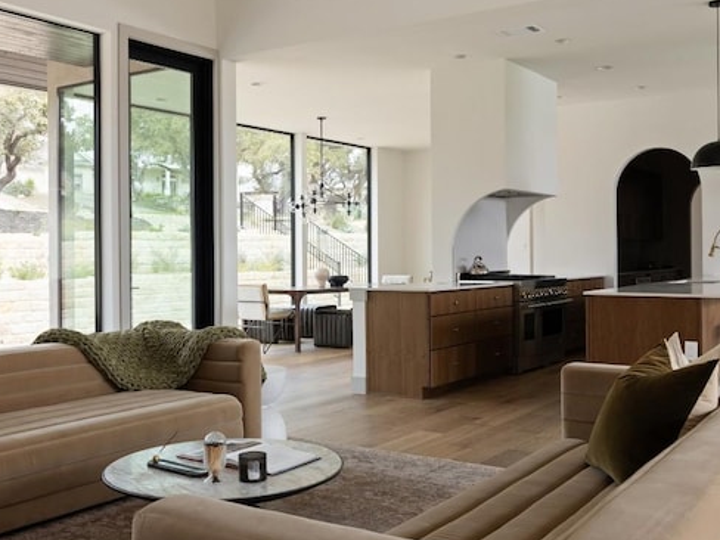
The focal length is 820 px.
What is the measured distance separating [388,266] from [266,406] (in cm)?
821

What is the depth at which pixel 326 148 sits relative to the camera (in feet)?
38.8

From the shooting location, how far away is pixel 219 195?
6.44 m

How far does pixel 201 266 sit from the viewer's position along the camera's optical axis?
21.1 feet

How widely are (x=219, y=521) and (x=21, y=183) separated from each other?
411 centimetres

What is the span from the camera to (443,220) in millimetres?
7215

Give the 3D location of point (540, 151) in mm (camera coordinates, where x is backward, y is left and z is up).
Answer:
(-7610, -1670, 1098)

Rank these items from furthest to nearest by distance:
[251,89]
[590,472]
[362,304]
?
1. [251,89]
2. [362,304]
3. [590,472]

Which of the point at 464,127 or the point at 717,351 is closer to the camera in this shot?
the point at 717,351

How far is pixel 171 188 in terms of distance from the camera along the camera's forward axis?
20.2ft

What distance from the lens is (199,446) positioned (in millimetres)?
3069

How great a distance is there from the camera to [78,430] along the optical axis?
130 inches

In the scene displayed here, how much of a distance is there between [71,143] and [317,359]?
3671 millimetres

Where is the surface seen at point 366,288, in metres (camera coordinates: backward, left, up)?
(-6.39, -0.05, -0.14)

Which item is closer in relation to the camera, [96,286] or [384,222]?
[96,286]

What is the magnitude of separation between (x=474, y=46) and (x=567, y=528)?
503 cm

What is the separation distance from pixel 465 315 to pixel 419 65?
2.17 metres

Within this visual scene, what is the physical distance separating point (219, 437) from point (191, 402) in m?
1.14

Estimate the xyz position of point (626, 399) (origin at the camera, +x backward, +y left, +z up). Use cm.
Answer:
(-227, -73, -35)

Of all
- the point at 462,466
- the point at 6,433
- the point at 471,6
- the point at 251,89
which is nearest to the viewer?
the point at 6,433

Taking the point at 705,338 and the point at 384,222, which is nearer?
the point at 705,338

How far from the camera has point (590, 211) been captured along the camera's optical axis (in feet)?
30.9

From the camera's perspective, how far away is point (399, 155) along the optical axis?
13033 millimetres
